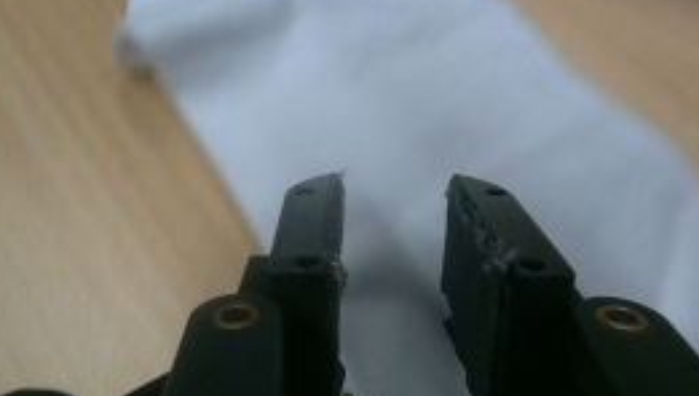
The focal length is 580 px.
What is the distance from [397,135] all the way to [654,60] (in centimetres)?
6.4

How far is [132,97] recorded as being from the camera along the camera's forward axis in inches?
5.59

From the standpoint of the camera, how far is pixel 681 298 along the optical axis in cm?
11.7

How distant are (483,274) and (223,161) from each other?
7.4 cm

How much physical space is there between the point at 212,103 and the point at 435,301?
0.071 metres

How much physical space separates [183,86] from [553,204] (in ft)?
0.295

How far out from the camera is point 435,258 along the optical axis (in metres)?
0.120

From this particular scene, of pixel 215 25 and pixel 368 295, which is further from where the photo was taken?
pixel 215 25

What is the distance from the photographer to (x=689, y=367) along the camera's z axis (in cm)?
6.1

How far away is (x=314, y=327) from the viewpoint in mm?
75

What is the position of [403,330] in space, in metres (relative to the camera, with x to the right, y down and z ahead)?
(0.009, 0.024, 0.104)

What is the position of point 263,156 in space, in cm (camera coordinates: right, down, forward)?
(-2.0, -1.0, 13.3)

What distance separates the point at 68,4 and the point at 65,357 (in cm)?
9.5

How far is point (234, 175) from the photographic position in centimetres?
13.2

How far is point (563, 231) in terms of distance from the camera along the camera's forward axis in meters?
0.123

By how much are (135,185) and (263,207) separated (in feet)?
0.101

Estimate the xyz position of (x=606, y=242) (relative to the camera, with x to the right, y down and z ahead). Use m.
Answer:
(0.053, 0.009, 0.121)

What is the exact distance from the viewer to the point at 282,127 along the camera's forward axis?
13.5 cm

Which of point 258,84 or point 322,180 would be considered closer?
point 322,180

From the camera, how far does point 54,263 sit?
126 mm

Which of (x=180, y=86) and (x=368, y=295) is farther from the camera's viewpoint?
(x=180, y=86)
